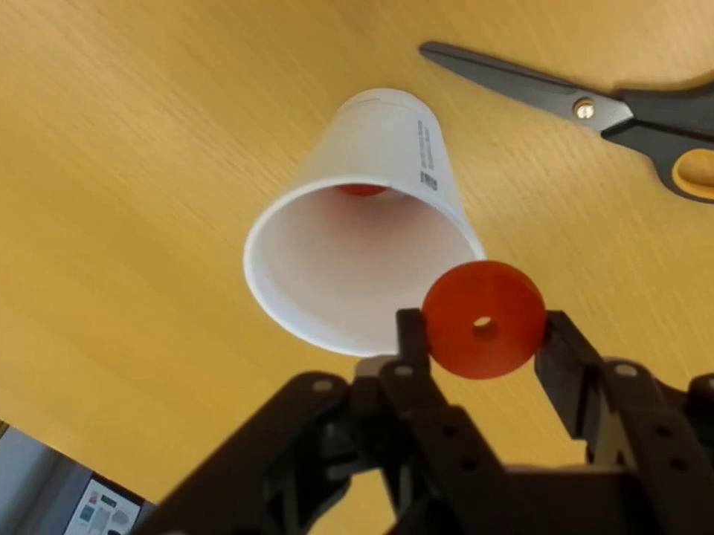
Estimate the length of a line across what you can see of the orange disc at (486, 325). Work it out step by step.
True span: about 3.4 cm
Edge pixels: (474, 261), (497, 377)
Span in pixels = sqrt((497 - 474)^2 + (377 - 261)^2) = 118 px
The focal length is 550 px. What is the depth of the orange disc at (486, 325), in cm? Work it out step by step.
Distance from the camera = focal length * true span / span in pixels = 550 * 3.4 / 118 = 15.8 cm
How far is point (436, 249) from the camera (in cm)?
25.0
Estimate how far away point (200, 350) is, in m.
0.402
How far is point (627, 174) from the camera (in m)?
0.286
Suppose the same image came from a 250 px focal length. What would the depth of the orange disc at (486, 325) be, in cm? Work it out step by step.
Distance from the camera = focal length * true span / span in pixels = 250 * 3.4 / 118 = 7.2 cm
